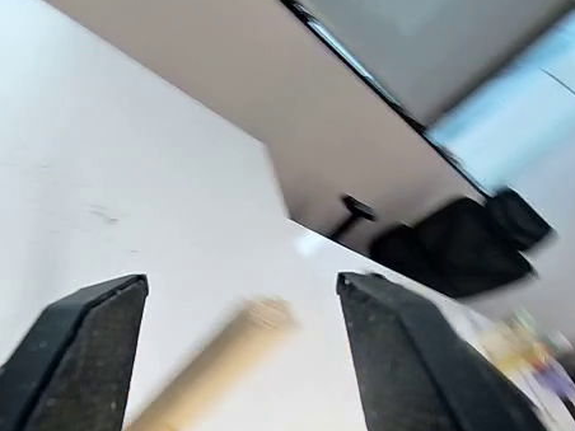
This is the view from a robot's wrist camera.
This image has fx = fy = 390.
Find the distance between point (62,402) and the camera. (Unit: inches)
2 in.

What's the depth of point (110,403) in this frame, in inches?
3 in.

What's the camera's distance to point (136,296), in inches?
4 in.

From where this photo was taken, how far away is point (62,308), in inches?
3 in.

